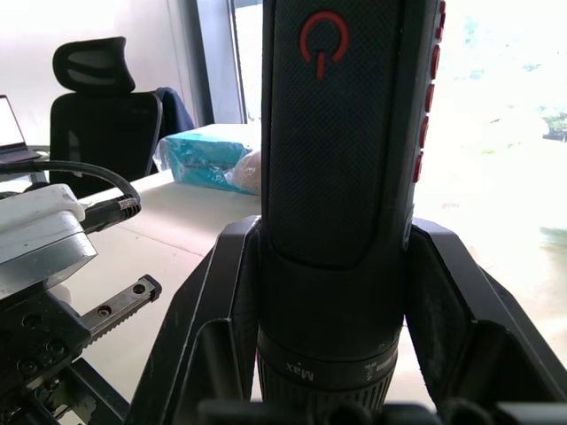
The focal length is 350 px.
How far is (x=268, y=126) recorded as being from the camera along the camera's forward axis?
7.2 centimetres

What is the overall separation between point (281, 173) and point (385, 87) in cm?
2.6

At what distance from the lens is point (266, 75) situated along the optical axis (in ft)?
0.231

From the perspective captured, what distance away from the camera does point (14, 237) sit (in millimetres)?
104

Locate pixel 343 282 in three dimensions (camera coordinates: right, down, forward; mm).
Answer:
(13, 16, 75)

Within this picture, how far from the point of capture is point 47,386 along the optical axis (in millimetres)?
136

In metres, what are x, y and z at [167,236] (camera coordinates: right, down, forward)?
(-0.162, 0.038, 0.487)

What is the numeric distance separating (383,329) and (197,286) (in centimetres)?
4.4

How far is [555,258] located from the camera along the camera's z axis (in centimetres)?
35.0

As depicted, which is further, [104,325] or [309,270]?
[104,325]

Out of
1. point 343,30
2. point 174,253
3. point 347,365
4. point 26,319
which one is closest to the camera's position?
point 343,30

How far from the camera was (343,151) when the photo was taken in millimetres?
67

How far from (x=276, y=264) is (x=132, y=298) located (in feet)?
0.350

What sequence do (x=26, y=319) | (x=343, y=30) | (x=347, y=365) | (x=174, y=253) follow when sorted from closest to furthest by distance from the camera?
1. (x=343, y=30)
2. (x=347, y=365)
3. (x=26, y=319)
4. (x=174, y=253)

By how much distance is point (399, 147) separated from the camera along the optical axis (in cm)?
6.5

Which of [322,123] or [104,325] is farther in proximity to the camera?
[104,325]

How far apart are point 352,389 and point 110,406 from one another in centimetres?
9.7

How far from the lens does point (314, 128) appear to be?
0.220 ft

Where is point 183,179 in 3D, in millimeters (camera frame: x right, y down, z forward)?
(-194, -59, 676)

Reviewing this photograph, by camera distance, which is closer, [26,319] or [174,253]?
[26,319]

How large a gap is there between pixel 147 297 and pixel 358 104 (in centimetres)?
13.8

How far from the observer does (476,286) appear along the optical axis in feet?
0.205

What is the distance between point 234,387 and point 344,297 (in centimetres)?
2.9
